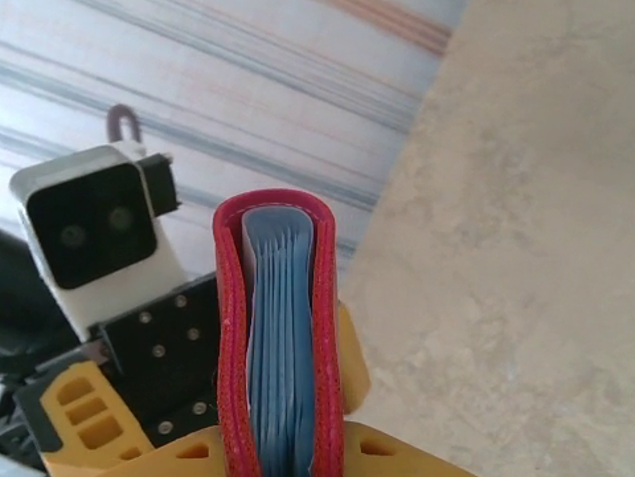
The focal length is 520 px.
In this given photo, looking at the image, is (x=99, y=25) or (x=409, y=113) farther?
(x=409, y=113)

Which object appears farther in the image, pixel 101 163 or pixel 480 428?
pixel 480 428

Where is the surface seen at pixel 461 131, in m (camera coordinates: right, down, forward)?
(0.146, -0.108, 0.547)

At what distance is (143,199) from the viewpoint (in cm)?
19.3

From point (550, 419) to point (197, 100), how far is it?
1.699 ft

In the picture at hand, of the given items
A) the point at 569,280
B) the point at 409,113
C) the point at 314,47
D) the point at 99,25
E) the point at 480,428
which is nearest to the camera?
the point at 569,280

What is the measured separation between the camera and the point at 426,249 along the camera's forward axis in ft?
1.761

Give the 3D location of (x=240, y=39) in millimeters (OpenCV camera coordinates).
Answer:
(-94, -240, 634)

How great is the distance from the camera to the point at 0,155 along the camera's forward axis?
624 millimetres

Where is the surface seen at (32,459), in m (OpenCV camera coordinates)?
(-0.181, 0.140, 0.311)

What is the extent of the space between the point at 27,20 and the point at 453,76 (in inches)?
19.12

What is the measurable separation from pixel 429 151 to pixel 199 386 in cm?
45.2

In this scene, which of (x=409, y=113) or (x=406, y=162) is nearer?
(x=406, y=162)

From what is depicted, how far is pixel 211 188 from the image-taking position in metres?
0.690

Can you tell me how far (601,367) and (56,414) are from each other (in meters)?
0.302

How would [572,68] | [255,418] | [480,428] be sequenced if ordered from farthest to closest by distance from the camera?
[572,68]
[480,428]
[255,418]

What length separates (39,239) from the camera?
175 mm

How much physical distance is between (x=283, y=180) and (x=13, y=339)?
0.492 meters

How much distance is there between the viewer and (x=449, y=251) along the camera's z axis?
19.74 inches

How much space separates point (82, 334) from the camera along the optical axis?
0.196 m

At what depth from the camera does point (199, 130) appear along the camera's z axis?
2.168ft

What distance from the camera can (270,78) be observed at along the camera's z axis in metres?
0.658

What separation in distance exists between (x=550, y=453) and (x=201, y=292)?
25.6 cm
